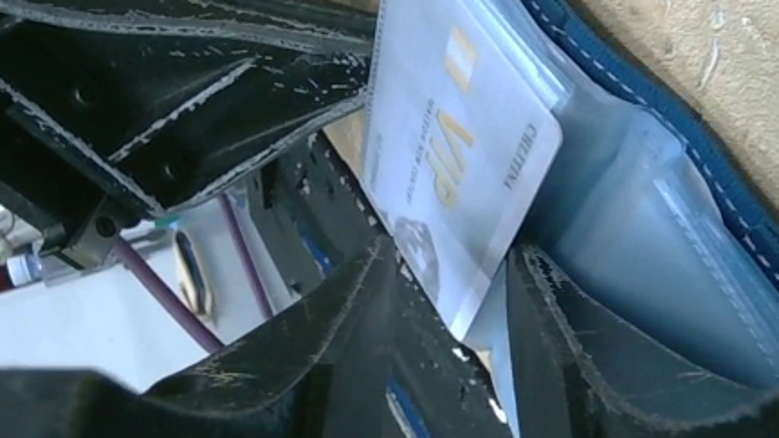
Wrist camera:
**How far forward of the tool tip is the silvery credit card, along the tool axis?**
12 mm

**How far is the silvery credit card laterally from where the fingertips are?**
right by 4 mm

